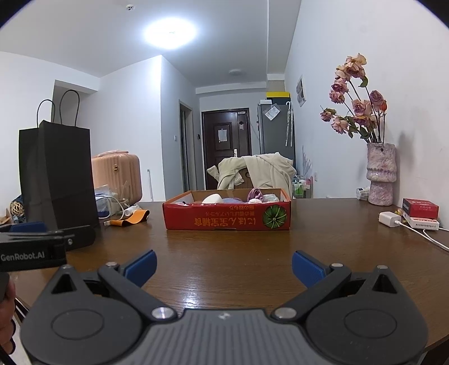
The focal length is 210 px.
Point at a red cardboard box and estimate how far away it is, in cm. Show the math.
Position in the image: (194, 216)
Endpoints: (163, 210), (290, 209)
Size in the image = √((290 − 163)² + (210 − 209)²) = 127 px
Actual size ≈ 32.8 cm
Distance = focal length × actual size ÷ size in the image = 210 × 32.8 ÷ 127 = 54.2 cm
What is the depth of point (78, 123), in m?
3.086
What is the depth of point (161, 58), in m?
2.671
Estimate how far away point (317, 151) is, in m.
1.881
